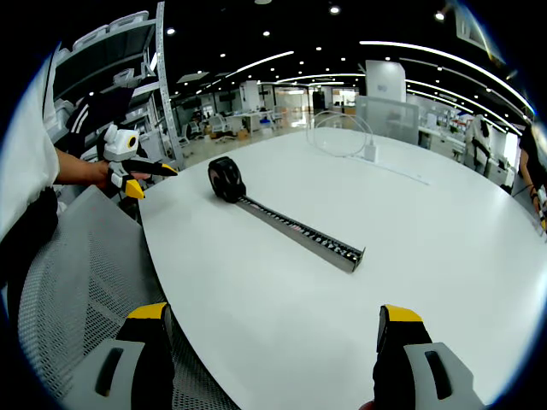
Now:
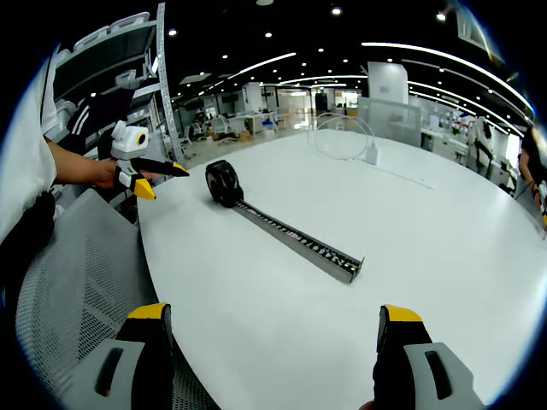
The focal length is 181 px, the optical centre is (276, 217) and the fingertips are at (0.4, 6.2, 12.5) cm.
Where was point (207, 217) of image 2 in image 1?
[209, 212]
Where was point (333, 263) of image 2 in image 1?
[336, 253]
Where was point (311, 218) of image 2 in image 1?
[313, 212]
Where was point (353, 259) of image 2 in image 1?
[355, 249]
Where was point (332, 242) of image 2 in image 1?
[334, 234]
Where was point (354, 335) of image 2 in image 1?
[353, 333]
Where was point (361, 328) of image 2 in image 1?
[361, 325]
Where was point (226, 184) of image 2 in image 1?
[230, 180]
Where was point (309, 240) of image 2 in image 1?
[312, 232]
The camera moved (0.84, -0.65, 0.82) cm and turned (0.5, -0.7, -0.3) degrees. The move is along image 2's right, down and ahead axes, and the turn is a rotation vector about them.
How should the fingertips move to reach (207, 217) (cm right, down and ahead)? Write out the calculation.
Same point in image 1: (209, 212)
Lens distortion: small
Without the rotation = (209, 212) rotated by (-0.5, 0.7, 0.3) degrees = (212, 213)
Disparity in x = 212 − 207 = 5 px, too small to triangulate
Depth by eye ≈ 32.3 cm
Right of the camera ≈ -13.0 cm
Down from the camera ≈ 0.0 cm
From the fingertips = (right, down, depth) − fingertips = (-13.0, 0.0, 32.3) − (0.4, 6.2, 12.5) = (-13.4, -6.2, 19.8) cm
Would closing now pinch that exact spot? no
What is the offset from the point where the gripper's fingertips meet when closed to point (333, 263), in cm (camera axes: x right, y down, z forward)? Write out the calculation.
Same point in image 1: (336, 253)
Lens distortion: small
Without the rotation = (336, 253) rotated by (-0.5, 0.7, 0.3) degrees = (338, 255)
Disparity in y = 255 − 263 = -8 px, too small to triangulate
Depth by eye ≈ 19.7 cm
Right of the camera ≈ 6.6 cm
Down from the camera ≈ 5.3 cm
From the fingertips = (right, down, depth) − fingertips = (6.6, 5.3, 19.7) − (0.4, 6.2, 12.5) = (6.2, -0.9, 7.2) cm
Would closing now pinch that exact spot? no
